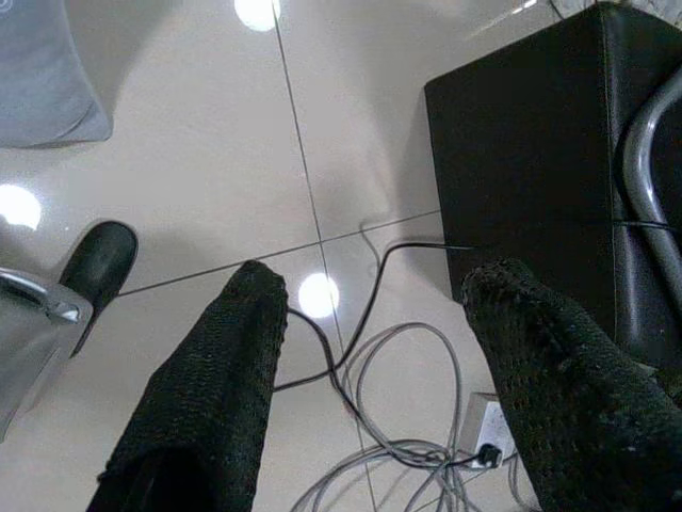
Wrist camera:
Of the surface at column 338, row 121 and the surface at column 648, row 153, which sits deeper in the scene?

surface at column 338, row 121

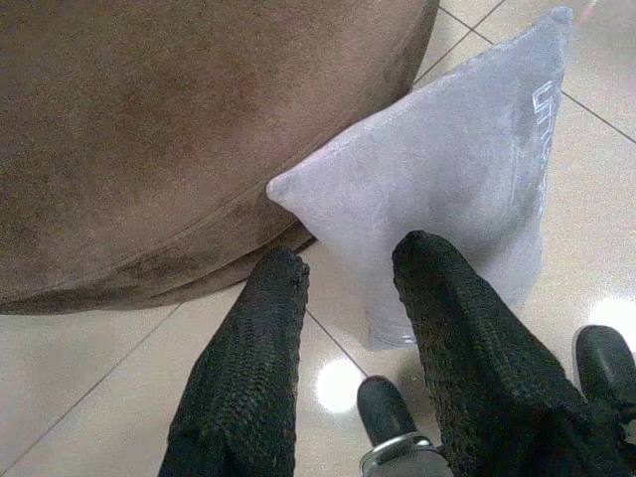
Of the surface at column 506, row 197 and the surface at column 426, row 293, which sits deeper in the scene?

surface at column 506, row 197

